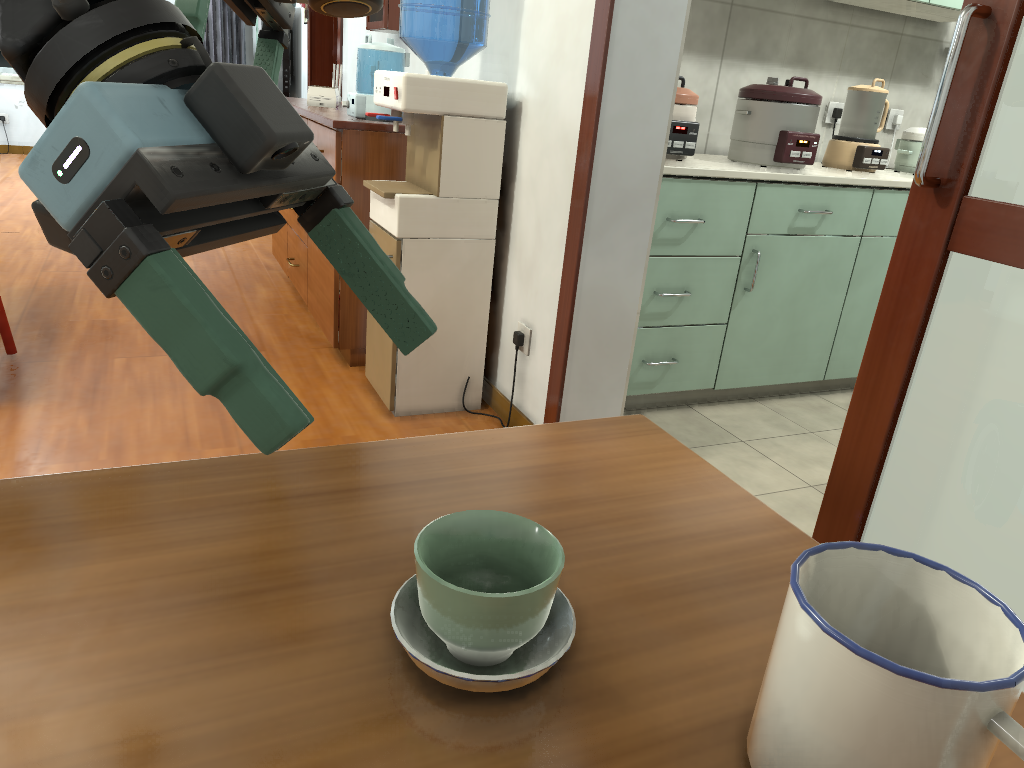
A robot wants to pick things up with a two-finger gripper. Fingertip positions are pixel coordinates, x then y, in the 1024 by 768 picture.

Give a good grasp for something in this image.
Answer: [[386, 601], [580, 621]]

